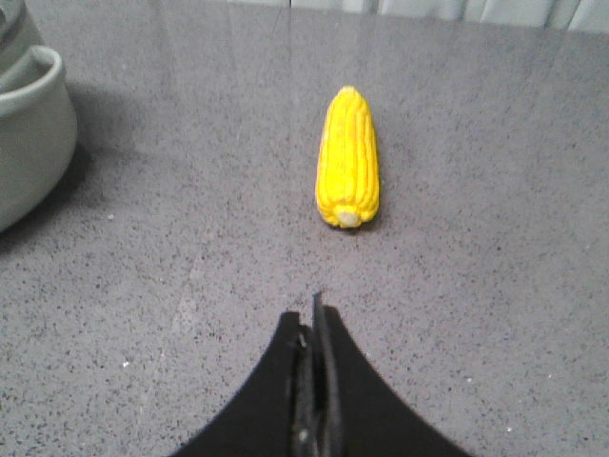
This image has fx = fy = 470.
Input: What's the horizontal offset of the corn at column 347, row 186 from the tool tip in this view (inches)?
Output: Roughly 1.2in right.
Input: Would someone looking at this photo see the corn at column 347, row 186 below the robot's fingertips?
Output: No.
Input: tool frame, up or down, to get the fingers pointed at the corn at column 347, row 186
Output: It's down in the gripper's frame.
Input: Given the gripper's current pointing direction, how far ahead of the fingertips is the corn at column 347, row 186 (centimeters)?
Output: That'd be 24.9cm.
